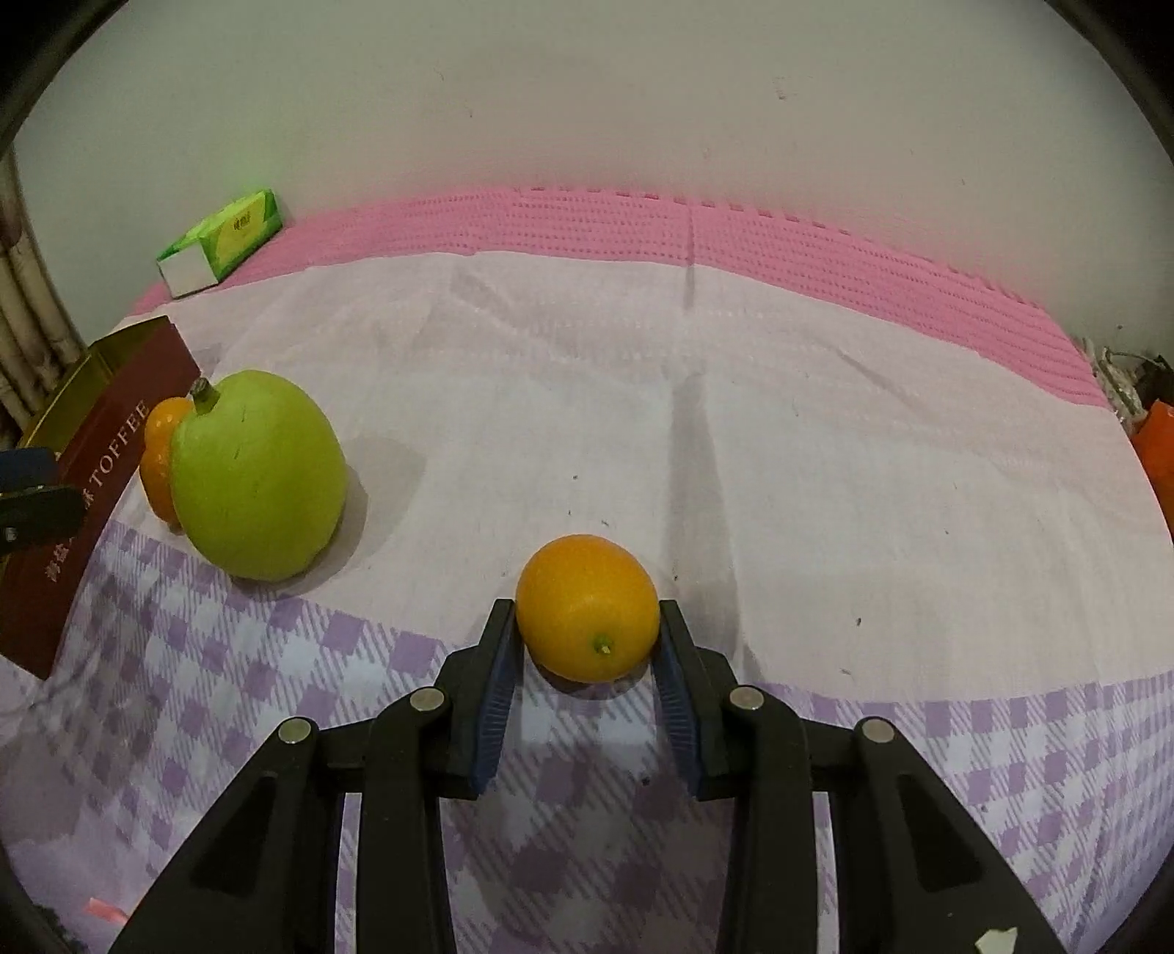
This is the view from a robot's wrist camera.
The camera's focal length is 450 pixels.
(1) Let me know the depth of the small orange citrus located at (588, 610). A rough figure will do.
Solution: 4 in
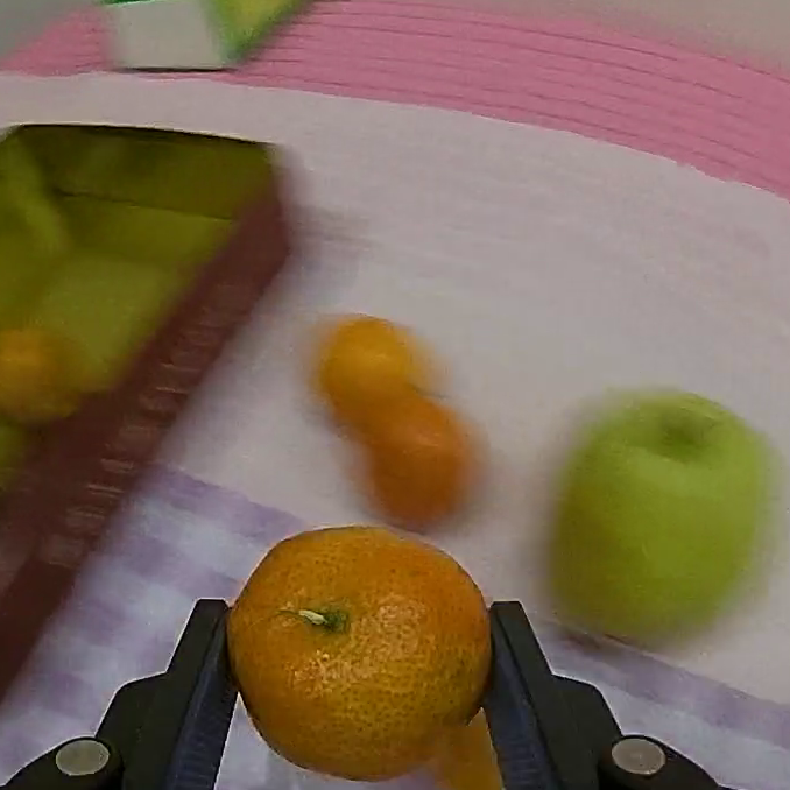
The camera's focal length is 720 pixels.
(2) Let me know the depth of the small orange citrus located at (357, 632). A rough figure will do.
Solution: 4 in
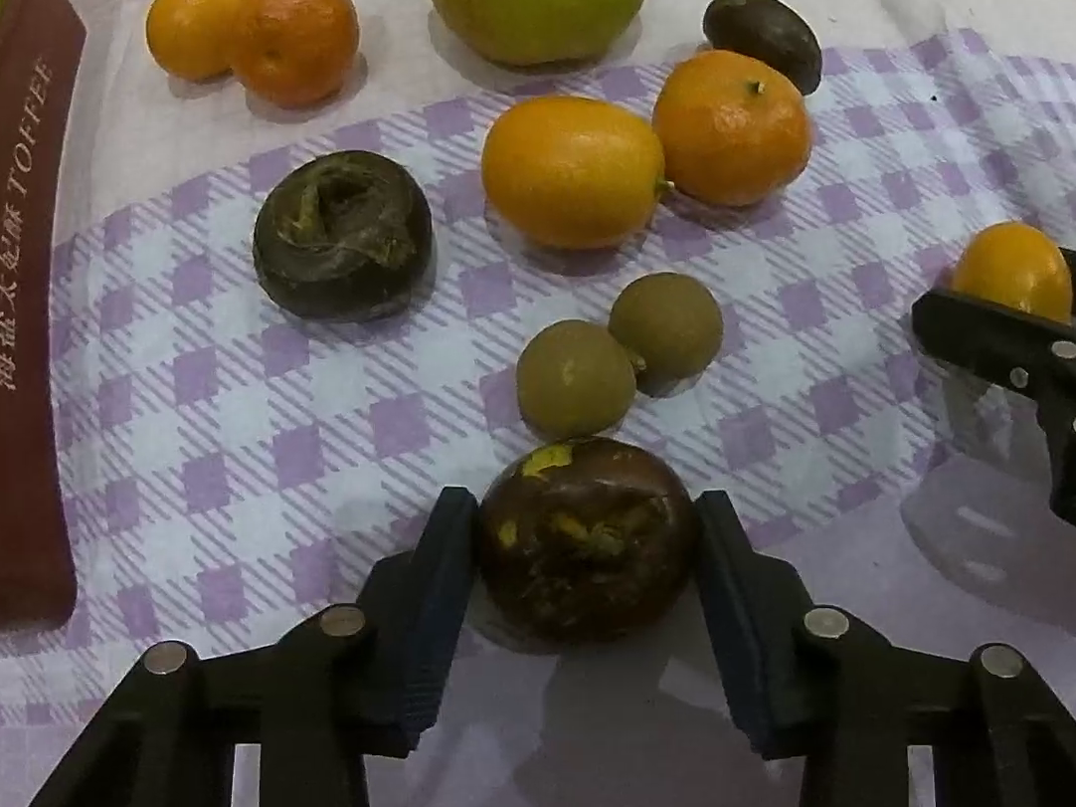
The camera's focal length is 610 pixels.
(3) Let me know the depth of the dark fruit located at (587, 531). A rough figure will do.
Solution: 4 in
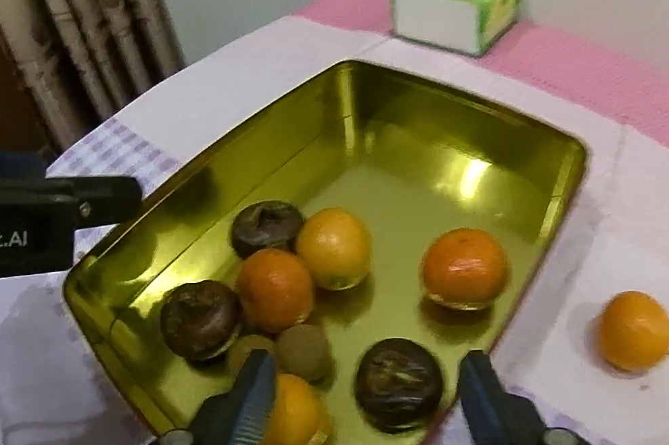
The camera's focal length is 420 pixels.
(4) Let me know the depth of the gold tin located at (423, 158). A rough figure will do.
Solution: 10 in
